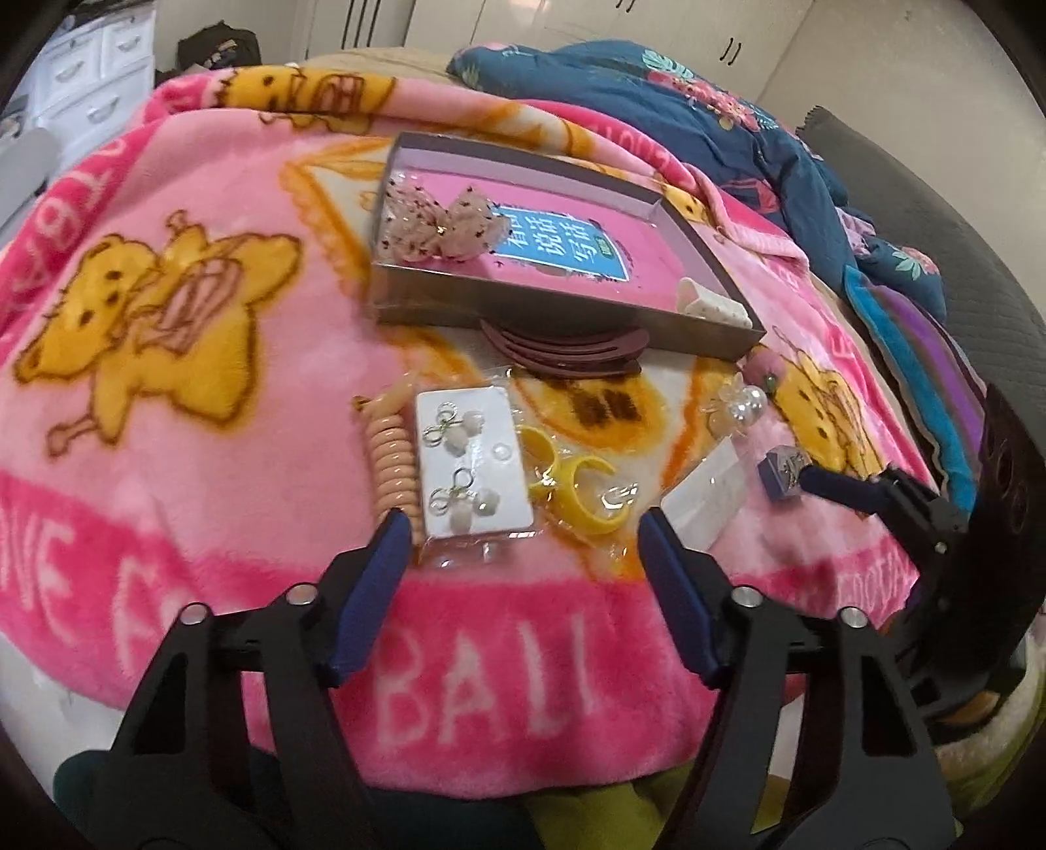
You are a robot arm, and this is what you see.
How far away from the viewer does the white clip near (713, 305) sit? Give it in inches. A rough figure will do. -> about 11 inches
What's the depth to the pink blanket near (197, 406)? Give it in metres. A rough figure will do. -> about 0.13 metres
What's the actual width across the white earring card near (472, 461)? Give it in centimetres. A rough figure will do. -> about 4 centimetres
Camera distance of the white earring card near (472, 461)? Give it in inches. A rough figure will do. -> about 6 inches
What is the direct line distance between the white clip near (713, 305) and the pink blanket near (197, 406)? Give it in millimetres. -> about 331 millimetres
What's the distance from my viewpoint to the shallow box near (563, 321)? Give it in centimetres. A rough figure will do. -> about 23 centimetres
